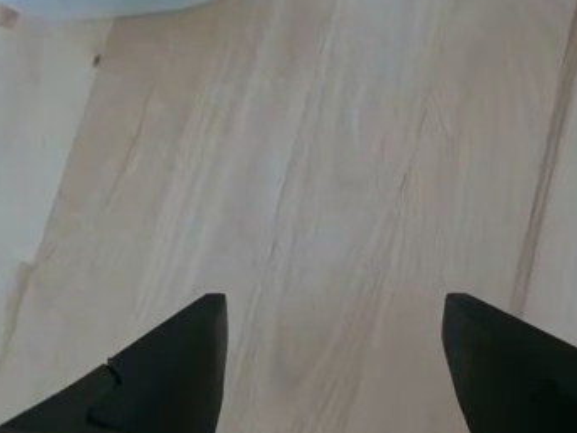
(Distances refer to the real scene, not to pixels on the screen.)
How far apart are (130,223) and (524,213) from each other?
0.154 meters

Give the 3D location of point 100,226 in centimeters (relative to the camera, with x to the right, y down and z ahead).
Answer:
(-7.8, 0.4, 22.5)

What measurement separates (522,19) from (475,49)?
0.072 feet

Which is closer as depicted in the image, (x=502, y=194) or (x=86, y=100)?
(x=502, y=194)

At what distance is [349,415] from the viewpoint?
19.8 centimetres

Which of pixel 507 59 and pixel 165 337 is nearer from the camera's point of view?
pixel 165 337

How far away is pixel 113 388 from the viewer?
0.217ft

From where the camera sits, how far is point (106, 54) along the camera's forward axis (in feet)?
0.781

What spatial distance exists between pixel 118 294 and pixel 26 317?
41 millimetres

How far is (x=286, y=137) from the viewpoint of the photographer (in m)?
0.220

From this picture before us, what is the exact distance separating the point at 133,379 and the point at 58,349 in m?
0.170

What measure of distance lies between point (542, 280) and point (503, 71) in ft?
0.268

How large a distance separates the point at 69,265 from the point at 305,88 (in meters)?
0.121

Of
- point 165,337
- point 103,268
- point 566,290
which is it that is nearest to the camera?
point 165,337

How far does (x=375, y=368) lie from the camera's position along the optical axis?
0.200m

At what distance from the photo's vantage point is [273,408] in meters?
0.202

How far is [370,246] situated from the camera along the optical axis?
0.208 metres

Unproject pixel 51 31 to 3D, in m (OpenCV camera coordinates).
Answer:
(-0.106, -0.083, 0.244)

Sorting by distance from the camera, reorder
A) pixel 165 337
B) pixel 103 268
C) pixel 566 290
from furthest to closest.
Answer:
pixel 103 268 → pixel 566 290 → pixel 165 337

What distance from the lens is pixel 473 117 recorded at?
21.1 cm

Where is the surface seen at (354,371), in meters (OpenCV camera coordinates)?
(0.024, 0.057, 0.201)

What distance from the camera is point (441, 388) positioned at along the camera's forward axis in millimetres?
195

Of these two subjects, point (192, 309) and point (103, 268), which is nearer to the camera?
point (192, 309)
